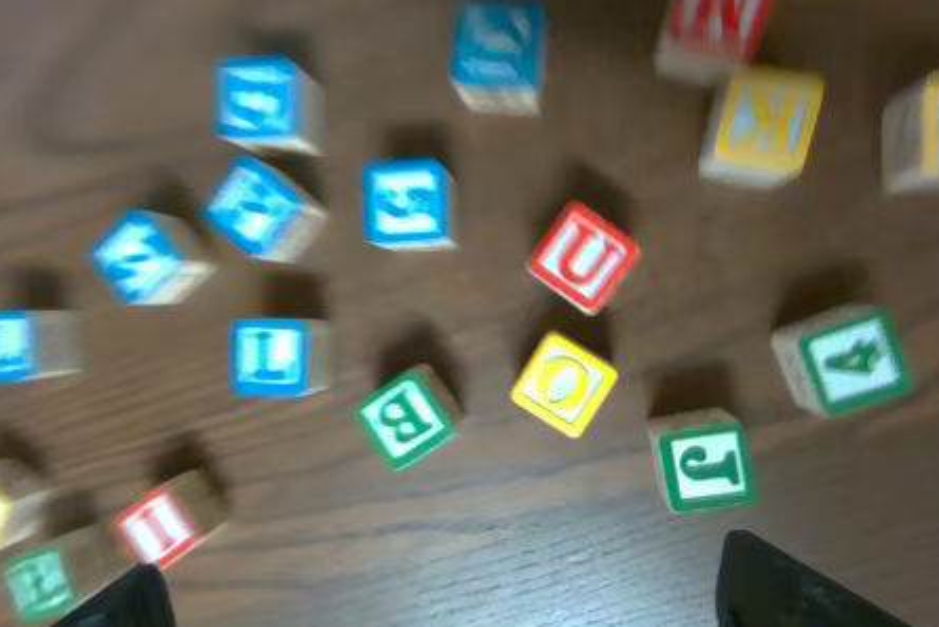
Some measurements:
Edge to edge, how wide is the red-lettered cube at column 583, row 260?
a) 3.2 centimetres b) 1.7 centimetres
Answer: a)
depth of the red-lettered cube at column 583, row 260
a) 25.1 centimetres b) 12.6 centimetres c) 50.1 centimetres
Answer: a)
